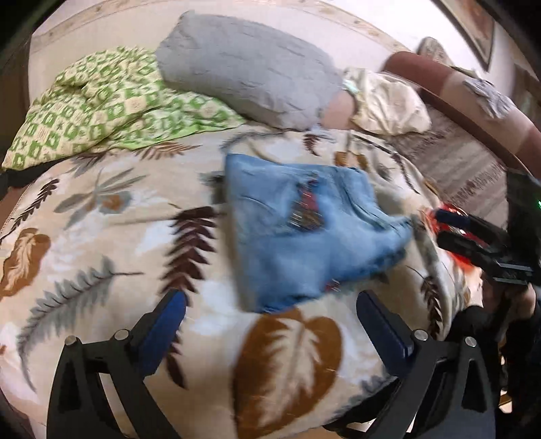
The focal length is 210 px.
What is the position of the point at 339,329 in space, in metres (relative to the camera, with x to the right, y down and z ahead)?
(0.077, 0.106, 0.199)

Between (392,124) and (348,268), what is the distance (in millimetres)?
792

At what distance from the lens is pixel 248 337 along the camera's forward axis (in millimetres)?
178

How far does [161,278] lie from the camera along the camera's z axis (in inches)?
7.70

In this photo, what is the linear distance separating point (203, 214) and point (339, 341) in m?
0.231

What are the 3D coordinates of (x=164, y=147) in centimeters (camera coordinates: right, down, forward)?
(-22.4, -18.1, 37.6)

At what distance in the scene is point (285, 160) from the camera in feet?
1.384

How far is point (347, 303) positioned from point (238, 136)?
42.8 cm

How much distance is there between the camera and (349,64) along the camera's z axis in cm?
73.3

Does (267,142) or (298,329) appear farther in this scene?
(267,142)

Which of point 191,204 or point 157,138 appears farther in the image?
point 157,138

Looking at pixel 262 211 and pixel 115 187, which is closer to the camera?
pixel 262 211

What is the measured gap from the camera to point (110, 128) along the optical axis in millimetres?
307

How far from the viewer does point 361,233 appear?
0.190 meters

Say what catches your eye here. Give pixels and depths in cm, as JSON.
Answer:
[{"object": "leaf-print blanket", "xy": [101, 236], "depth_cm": 20.4}]

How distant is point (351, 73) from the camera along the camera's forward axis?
2.194ft

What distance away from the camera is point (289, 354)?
0.174 meters

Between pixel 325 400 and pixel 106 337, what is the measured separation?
0.738 feet
